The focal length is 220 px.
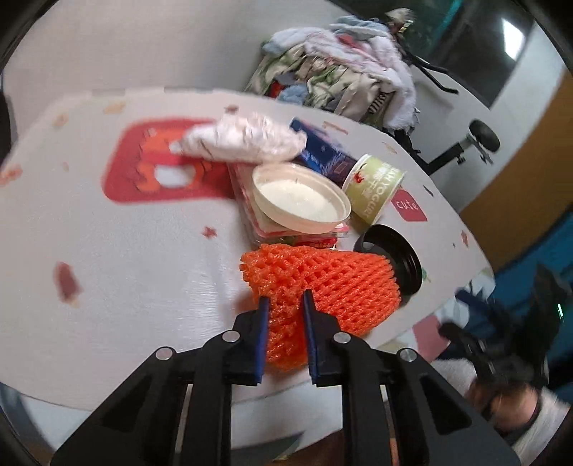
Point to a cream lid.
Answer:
(301, 197)

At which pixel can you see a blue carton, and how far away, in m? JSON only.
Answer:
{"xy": [322, 154], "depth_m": 0.248}

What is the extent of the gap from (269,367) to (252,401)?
3.0 centimetres

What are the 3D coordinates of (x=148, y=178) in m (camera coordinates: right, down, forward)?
(-0.147, -0.064, 0.198)

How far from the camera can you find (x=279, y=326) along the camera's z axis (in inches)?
4.37

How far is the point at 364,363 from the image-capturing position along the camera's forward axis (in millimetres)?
60

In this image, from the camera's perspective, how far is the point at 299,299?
117 mm

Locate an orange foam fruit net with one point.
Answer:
[333, 283]

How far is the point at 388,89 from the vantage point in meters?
0.648

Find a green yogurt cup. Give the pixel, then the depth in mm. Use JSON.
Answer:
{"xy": [374, 190], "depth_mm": 223}

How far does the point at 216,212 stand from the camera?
205mm

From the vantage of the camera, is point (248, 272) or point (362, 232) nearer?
point (248, 272)

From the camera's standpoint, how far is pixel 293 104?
467 millimetres

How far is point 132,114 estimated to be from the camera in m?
0.256

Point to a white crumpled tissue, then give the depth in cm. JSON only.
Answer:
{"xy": [244, 142], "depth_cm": 19.0}

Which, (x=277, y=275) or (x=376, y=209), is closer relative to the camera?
(x=277, y=275)

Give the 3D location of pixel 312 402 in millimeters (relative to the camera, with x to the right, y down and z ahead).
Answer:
(22, 127, 135)

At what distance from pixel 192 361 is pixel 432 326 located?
0.278 metres

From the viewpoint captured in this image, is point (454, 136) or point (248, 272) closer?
point (248, 272)

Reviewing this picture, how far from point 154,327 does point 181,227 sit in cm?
9.1

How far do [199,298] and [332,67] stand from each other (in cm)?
97.9

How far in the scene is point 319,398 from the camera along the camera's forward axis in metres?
0.138
